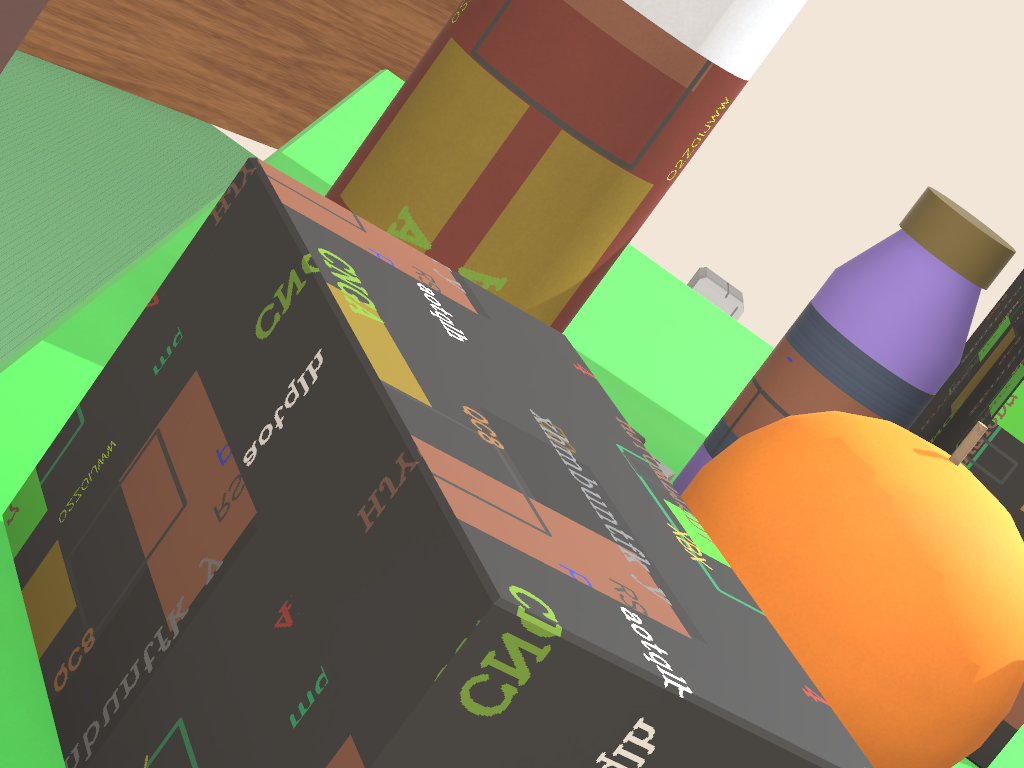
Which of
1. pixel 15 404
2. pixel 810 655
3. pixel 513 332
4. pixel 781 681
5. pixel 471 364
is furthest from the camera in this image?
pixel 810 655

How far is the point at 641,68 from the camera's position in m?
0.523

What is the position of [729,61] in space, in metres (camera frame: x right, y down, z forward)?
(0.045, -0.067, 0.531)

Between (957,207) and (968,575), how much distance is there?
20.9 centimetres

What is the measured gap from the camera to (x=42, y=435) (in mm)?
453

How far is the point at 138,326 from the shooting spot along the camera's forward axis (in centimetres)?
40.0

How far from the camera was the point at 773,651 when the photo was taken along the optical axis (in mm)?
337

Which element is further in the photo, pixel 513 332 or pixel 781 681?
pixel 513 332

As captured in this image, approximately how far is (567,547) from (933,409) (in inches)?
18.29

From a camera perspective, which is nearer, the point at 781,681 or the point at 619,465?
the point at 781,681

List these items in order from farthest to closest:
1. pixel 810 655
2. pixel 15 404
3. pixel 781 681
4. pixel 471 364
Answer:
pixel 810 655
pixel 15 404
pixel 471 364
pixel 781 681

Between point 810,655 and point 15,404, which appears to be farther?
point 810,655

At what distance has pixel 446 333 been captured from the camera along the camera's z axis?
374 millimetres

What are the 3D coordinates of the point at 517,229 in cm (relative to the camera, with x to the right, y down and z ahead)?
(0.1, -3.2, 53.2)

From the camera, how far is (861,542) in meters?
0.512

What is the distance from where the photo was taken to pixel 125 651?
1.155 feet

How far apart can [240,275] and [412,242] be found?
0.521 ft

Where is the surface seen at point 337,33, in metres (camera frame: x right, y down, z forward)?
(-0.354, -0.711, 5.184)

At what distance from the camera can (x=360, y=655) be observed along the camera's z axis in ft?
0.988

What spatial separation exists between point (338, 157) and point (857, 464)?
0.334m

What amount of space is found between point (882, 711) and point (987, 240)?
0.210m

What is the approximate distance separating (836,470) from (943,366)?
0.598 ft

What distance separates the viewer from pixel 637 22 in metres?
0.520
